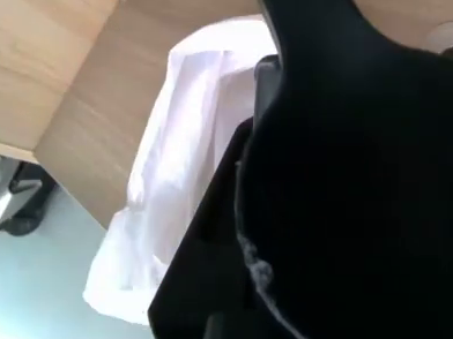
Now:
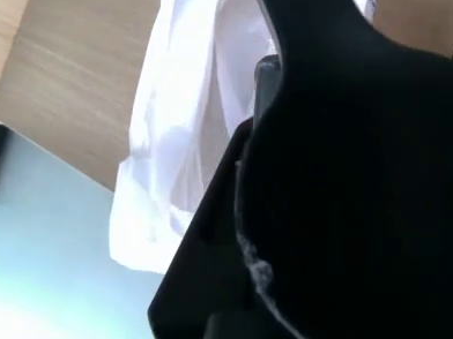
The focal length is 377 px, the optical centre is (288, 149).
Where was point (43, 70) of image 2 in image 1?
[80, 123]
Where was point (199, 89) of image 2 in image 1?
[196, 153]
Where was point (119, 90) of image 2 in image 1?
[135, 146]
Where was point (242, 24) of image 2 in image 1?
[240, 99]
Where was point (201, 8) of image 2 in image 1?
[203, 85]
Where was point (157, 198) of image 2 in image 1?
[142, 250]
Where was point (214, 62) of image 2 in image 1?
[213, 131]
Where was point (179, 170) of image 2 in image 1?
[168, 224]
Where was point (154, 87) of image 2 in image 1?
[153, 148]
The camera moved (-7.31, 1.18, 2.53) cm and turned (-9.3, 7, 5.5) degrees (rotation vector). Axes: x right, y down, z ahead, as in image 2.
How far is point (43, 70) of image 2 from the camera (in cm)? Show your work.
Same point in image 1: (80, 123)
Lens distortion: small
Corrected for the turn = (80, 123) rotated by (9.3, -7, -5.5) degrees = (5, 80)
Shift in x = 5 - 43 = -38 px
Pixels from centre = 5 - 288 = -283 px
Depth = (focal length * move right - pixels from centre * move ahead) / shift = (377 * (-7.31) - (-283) * 2.53) / (-38) = (-2755.87 - (-715.99)) / (-38) = -2039.88 / (-38) = 53.7 cm
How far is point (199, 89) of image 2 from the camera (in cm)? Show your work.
Same point in image 1: (196, 153)
Lens distortion: small
Corrected for the turn = (196, 153) rotated by (9.3, -7, -5.5) degrees = (142, 102)
Shift in x = 142 - 199 = -57 px
Pixels from centre = 142 - 288 = -146 px
Depth = (focal length * move right - pixels from centre * move ahead) / shift = (377 * (-7.31) - (-146) * 2.53) / (-57) = (-2755.87 - (-369.38)) / (-57) = -2386.49 / (-57) = 41.9 cm
